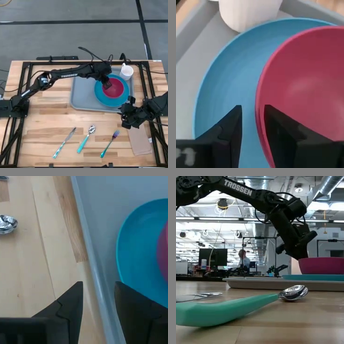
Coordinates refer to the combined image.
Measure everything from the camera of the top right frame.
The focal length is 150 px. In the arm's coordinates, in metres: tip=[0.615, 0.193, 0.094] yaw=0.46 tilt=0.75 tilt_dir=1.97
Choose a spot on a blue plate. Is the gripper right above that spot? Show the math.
Blue plate: at (221, 84)
Going straight down, the gripper lands at: (246, 125)
Gap right in the picture ≈ -0.031 m
Gap up in the picture ≈ 0.047 m
Picture right, in the arm's axes = (cos(yaw), sin(yaw)) = (cos(0.46), sin(0.46)) = (0.896, 0.444)
Picture up, in the arm's axes = (-sin(yaw), cos(yaw)) = (-0.444, 0.896)
Move = gap right * picture right + gap up * picture up = -0.031 * (0.896, 0.444) + 0.047 * (-0.444, 0.896) = (-0.049, 0.028) m
Target = tip + move = (0.615, 0.193) + (-0.049, 0.028) = (0.566, 0.221) m
Distance to move = sqrt((-0.049)^2 + 0.028^2) = 0.056 m
Lined up (within 0.02 m)? 0.056 >= 0.02, so no
